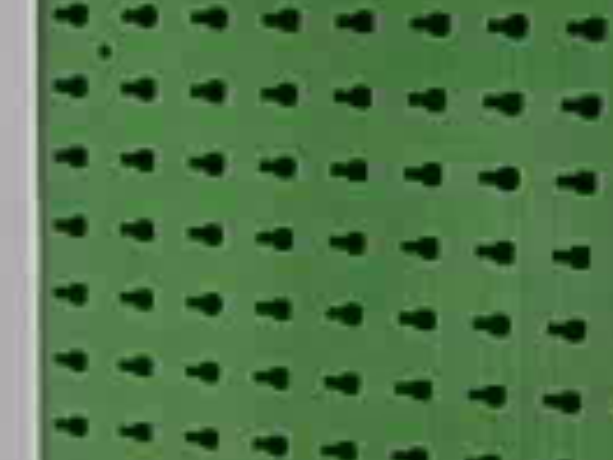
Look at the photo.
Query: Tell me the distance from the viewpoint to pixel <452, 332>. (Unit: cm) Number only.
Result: 68.6
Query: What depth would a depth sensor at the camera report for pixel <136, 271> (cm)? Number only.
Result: 71.4
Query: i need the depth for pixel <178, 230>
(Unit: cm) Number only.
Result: 70.4
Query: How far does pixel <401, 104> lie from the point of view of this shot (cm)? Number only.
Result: 66.4
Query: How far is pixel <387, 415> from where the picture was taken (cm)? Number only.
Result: 70.4
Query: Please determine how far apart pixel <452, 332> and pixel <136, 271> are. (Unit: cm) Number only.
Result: 22.4
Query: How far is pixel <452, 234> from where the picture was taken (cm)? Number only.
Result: 67.4
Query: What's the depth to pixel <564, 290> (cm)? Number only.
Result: 66.9
